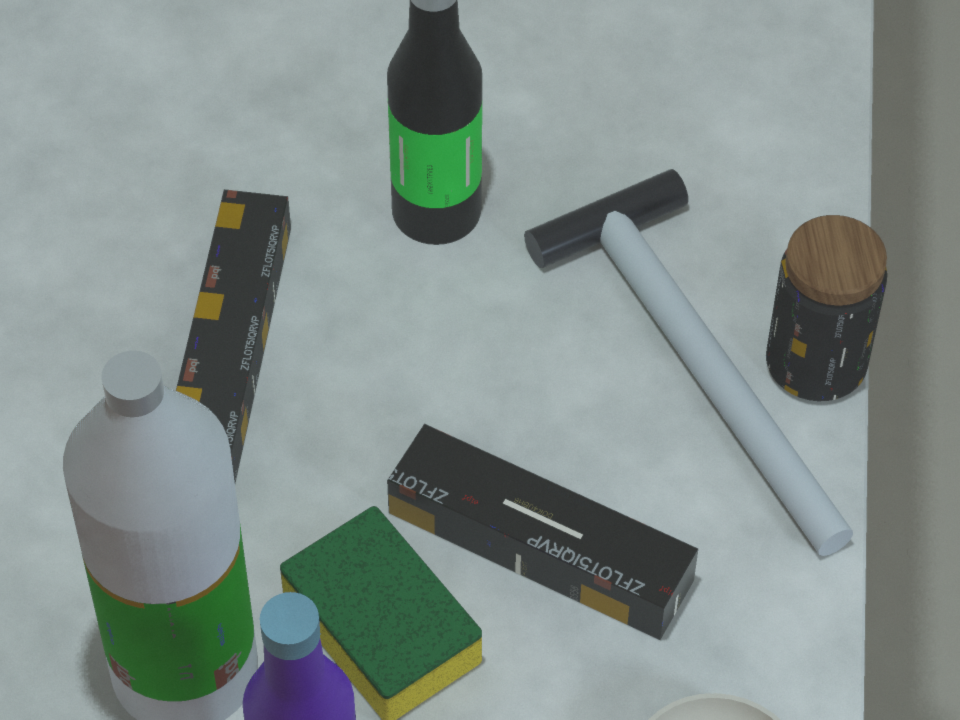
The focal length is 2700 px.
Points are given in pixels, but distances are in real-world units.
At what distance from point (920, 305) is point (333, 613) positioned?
1349mm

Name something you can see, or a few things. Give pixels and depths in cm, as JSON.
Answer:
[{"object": "hammer", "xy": [691, 339], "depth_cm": 171.6}, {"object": "bottle", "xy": [162, 546], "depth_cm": 140.9}]

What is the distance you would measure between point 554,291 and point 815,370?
188 mm

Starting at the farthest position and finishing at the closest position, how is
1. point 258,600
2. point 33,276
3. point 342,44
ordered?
1. point 342,44
2. point 33,276
3. point 258,600

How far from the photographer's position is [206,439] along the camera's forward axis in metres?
1.401

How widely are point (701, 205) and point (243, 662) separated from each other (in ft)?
1.535

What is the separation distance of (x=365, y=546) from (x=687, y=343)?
257 millimetres

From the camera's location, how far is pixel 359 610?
1.589 m

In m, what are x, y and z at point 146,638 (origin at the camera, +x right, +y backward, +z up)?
(-0.184, -1.491, -0.154)

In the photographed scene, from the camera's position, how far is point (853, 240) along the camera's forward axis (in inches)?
64.62

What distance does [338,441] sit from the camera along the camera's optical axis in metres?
1.700

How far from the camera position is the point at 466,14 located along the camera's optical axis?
1902 mm

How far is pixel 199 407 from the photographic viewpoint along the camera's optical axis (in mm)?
1416

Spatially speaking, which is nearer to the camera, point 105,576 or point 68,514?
point 105,576

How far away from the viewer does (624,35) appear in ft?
6.207

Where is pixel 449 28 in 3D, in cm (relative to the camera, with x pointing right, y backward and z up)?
(-1.9, -163.7, 20.1)

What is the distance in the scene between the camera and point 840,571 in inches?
64.92

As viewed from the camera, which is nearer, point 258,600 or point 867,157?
point 258,600
